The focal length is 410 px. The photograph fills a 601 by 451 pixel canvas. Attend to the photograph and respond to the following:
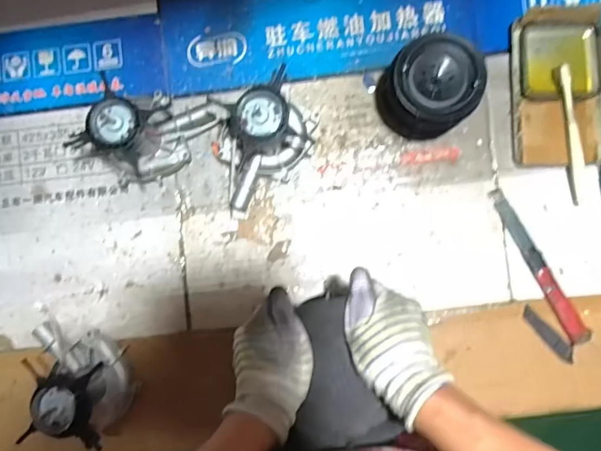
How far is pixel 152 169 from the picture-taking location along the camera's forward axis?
0.526m

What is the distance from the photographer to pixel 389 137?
0.554 m

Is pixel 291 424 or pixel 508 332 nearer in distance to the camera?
pixel 291 424

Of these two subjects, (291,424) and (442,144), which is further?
(442,144)

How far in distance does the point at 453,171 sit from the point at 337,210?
0.161 m

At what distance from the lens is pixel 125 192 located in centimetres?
55.8

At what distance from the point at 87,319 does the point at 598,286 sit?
669mm

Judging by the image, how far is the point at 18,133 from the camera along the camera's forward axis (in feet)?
1.845

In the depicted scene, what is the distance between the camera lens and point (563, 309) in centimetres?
53.1

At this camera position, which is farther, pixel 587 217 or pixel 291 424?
pixel 587 217

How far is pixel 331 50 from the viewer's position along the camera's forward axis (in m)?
0.563

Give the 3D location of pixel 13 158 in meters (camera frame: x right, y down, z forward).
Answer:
(-0.397, -0.093, 0.559)

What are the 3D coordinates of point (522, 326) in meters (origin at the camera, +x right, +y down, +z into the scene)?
(0.282, 0.129, 0.537)

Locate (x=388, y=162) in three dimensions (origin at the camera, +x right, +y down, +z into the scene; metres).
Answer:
(0.116, -0.084, 0.552)

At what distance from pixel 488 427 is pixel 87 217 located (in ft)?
1.718

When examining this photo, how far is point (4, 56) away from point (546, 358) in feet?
2.727

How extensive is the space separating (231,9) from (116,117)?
0.234m

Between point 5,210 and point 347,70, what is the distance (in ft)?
1.657

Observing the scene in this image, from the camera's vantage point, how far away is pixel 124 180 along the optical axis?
54.1cm

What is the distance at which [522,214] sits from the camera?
542 millimetres

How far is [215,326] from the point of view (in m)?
0.555
